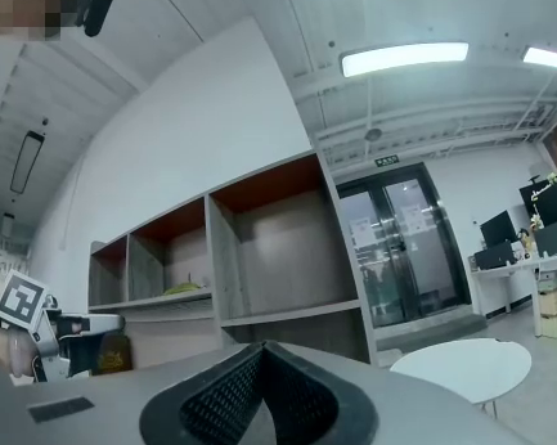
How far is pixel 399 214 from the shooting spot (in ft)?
9.702

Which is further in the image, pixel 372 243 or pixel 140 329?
pixel 372 243

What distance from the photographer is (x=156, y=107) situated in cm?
102.1

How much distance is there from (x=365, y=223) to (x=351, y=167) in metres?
0.913

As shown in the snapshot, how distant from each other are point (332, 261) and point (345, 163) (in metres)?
2.988

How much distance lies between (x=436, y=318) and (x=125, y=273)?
11.617 ft

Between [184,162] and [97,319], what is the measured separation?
65.1 centimetres

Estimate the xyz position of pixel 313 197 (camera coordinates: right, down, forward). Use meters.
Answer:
(0.087, -0.063, 0.486)

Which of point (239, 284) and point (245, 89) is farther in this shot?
point (245, 89)

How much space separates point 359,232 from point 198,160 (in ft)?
9.549

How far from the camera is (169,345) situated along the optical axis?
1.577 ft

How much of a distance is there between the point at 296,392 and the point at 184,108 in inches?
45.03

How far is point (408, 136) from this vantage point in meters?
2.685

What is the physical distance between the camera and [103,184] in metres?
0.982

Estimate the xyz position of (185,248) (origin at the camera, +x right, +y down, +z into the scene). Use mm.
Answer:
(-293, 79, 569)

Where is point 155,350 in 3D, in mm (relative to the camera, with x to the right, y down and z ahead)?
(-413, 423, 491)

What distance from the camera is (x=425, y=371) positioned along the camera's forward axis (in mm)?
476

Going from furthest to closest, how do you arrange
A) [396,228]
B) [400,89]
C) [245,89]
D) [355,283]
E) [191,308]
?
1. [396,228]
2. [400,89]
3. [245,89]
4. [191,308]
5. [355,283]

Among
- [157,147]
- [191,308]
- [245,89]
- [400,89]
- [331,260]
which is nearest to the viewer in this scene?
[331,260]

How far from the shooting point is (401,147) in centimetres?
289.0

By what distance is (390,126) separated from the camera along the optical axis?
89.98 inches

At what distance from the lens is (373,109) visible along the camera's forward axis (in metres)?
2.138

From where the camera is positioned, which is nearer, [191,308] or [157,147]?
[191,308]
